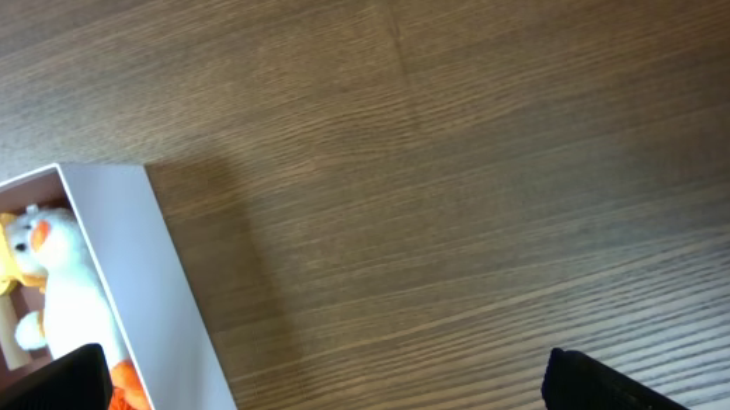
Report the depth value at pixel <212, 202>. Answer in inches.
Approximately 12.4 inches

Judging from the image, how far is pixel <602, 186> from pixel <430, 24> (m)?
Approximately 0.159 metres

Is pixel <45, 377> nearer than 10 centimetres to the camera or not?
Yes

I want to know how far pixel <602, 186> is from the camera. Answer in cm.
Approximately 31.4 centimetres

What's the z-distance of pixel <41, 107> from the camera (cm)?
Approximately 31.1 centimetres

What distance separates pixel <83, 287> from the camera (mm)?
Approximately 265 millimetres

